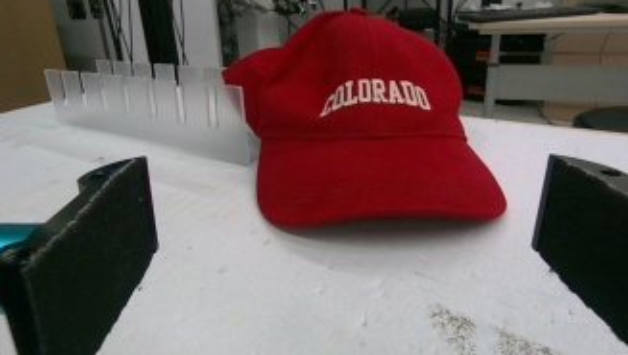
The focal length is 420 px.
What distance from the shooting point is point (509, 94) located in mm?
1797

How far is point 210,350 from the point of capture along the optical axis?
17.1cm

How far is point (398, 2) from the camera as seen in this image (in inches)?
130.49

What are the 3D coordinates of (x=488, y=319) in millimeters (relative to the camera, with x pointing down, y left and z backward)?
(60, -73, -181)

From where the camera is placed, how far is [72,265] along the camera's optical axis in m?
0.06

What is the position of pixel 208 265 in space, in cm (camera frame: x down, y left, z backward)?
(4.7, 5.6, -22.3)

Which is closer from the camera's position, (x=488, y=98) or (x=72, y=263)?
(x=72, y=263)

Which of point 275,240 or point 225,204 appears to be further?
point 225,204

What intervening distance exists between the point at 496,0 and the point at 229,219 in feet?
5.83

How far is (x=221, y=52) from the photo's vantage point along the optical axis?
10.023 ft

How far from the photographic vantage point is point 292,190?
0.26 metres

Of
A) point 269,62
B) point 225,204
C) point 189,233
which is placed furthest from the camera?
point 269,62

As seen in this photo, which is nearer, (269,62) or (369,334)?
(369,334)

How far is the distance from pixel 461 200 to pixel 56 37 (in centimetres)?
217.3

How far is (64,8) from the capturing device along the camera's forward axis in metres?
2.22

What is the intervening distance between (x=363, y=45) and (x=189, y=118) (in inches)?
6.30

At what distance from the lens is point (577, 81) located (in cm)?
168.1

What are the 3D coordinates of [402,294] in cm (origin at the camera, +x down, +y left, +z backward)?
(5.4, -4.1, -19.7)

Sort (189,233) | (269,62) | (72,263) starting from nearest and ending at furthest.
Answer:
1. (72,263)
2. (189,233)
3. (269,62)

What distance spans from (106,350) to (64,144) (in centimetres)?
31.4

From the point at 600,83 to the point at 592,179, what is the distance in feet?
6.37

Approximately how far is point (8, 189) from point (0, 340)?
0.621 feet

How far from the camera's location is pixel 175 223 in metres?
0.26
